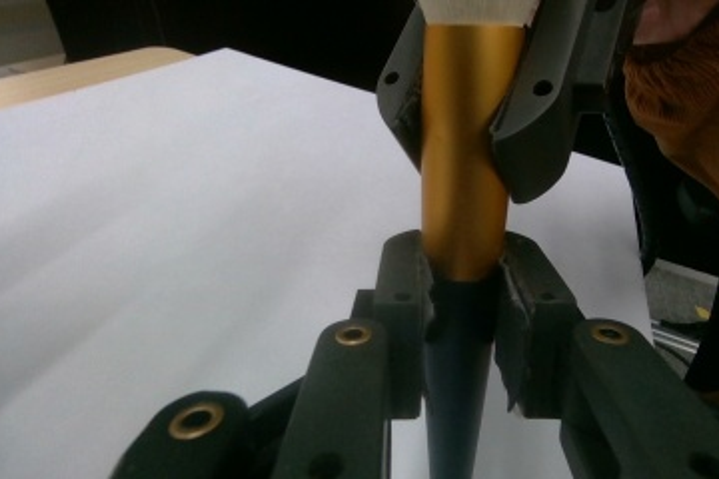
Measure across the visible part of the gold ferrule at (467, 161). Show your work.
Actual size: about 4.6 cm
Edge pixels: (461, 280), (475, 27)
Size in pixels = sqrt((475 - 461)^2 + (280 - 27)^2) = 253 px
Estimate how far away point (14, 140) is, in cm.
30.1
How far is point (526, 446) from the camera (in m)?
0.195
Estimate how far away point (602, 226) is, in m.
0.362
